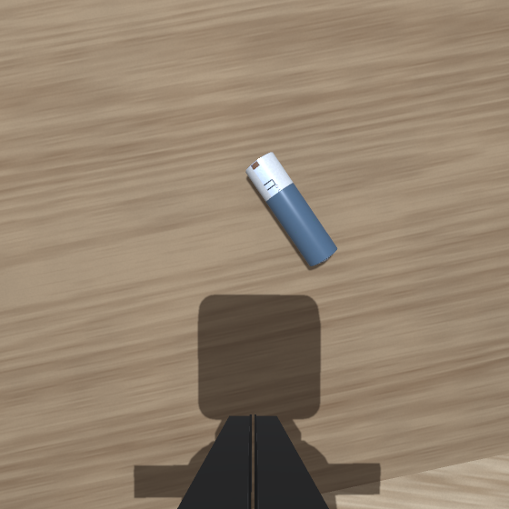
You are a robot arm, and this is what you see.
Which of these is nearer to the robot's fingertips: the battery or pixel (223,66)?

The battery — that one's closer.

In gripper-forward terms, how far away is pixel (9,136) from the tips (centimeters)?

Close to 5.7 centimetres.

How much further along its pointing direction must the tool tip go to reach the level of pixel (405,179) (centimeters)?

That'd be 6.1 centimetres.

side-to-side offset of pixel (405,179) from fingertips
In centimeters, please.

About 7.0 centimetres right, I think.

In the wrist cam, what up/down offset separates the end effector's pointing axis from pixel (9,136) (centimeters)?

Jog 10.0 centimetres up.

